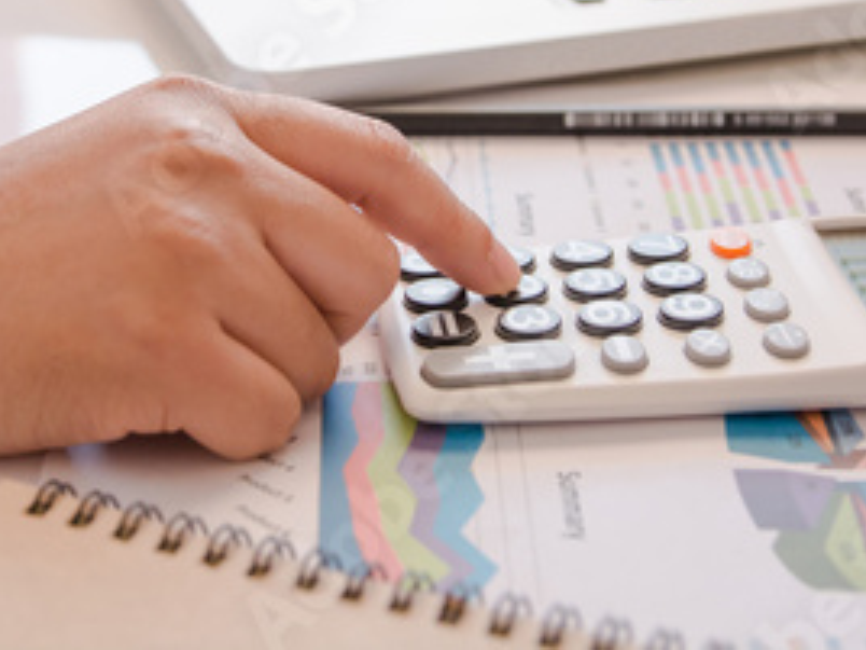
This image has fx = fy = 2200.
Length of the straight line joining the calculator keypad at pixel 602,312 and the calculator at pixel 731,325? Use a full sentence.
Answer: distance from the calculator keypad at pixel 602,312 to the calculator at pixel 731,325 is roughly 25 millimetres
Length of the straight line joining the pencil at pixel 676,118 and the point at 166,189? Use a full sentence.
Answer: distance from the pencil at pixel 676,118 to the point at 166,189 is roughly 142 millimetres
Length of the straight line joining the point at 218,276 and the point at 150,111? Use a full sentence.
Answer: distance from the point at 218,276 to the point at 150,111 is roughly 40 millimetres
distance camera the calculator keypad at pixel 602,312
Use a full sentence.
Answer: The calculator keypad at pixel 602,312 has a depth from the camera of 428 millimetres.
Report the depth value at the point at 150,111. Use a full sentence.
Answer: The distance from the camera to the point at 150,111 comes out to 435 millimetres.
